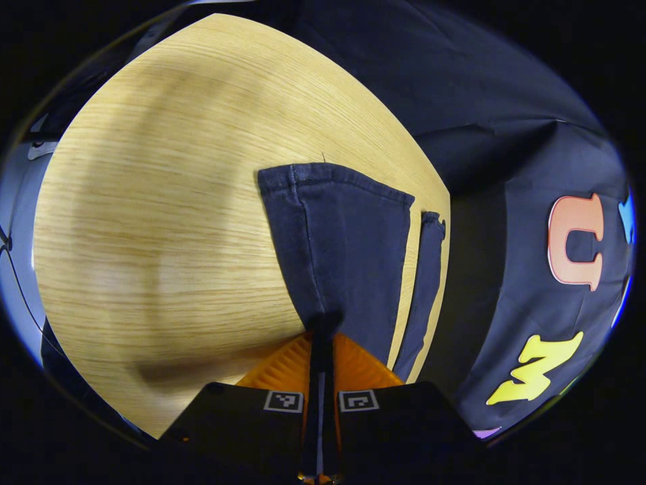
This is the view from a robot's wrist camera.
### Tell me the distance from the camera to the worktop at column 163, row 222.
7.4 cm

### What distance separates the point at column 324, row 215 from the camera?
13.3 cm

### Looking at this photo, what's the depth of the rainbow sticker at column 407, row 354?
not found

